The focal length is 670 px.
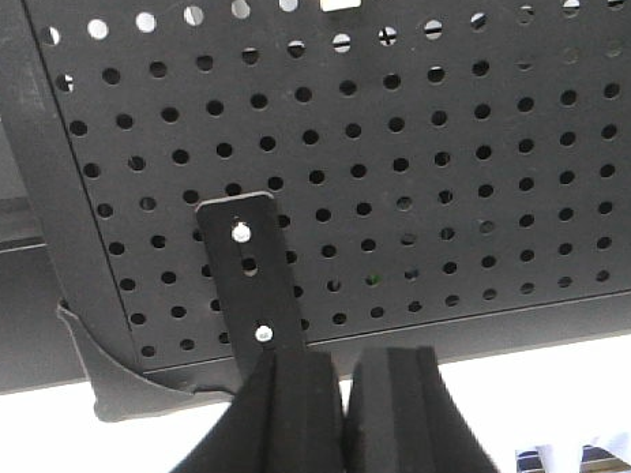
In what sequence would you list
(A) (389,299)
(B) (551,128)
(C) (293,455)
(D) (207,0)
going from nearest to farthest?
(C) (293,455) < (D) (207,0) < (B) (551,128) < (A) (389,299)

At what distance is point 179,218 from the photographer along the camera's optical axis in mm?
257

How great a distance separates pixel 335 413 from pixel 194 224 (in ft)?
0.577

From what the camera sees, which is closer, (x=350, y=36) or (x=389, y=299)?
(x=350, y=36)

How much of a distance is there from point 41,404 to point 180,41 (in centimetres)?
18.4

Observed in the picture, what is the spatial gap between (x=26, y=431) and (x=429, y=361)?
25.1 centimetres

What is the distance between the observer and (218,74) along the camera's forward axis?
23.4cm

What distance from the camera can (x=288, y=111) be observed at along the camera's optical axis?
0.791 ft

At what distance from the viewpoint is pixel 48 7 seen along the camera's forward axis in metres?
0.222

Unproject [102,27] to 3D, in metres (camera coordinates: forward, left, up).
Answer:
(0.230, 0.071, 0.070)

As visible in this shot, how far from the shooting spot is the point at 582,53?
23.8 centimetres

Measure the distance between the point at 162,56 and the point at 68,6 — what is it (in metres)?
0.032

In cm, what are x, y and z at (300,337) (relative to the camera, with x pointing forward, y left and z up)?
(28.0, 0.6, -4.2)

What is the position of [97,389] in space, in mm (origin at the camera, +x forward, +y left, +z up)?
(287, 90, -63)

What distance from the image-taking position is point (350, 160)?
0.822 feet

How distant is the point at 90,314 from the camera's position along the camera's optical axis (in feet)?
0.892

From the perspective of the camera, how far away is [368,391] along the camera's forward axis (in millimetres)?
95

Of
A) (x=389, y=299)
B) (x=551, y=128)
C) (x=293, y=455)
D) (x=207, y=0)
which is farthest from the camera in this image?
(x=389, y=299)

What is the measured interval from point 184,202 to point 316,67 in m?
0.070

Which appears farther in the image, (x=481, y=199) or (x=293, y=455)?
(x=481, y=199)

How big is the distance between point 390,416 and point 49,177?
195 millimetres

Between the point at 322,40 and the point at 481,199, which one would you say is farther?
the point at 481,199

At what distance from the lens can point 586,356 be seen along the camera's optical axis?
0.949 feet
